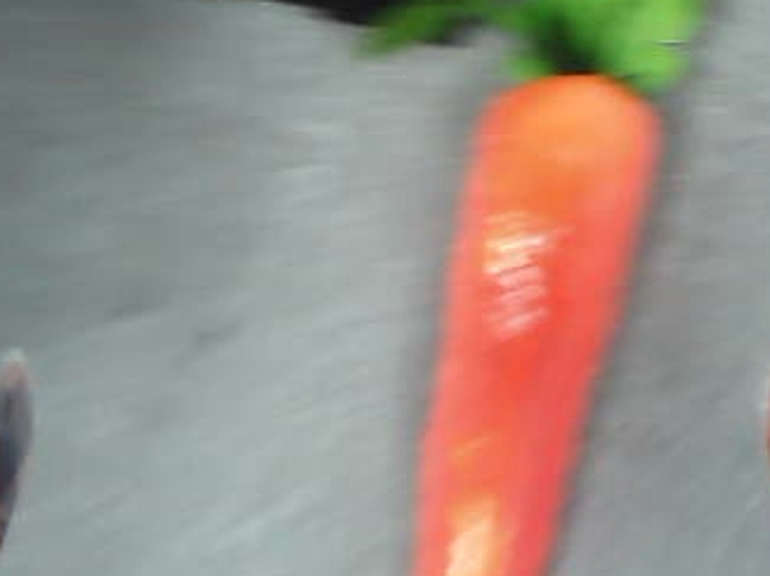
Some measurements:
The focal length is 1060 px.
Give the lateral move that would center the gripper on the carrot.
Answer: Right by 3.6 cm
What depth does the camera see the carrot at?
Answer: 23.6 cm
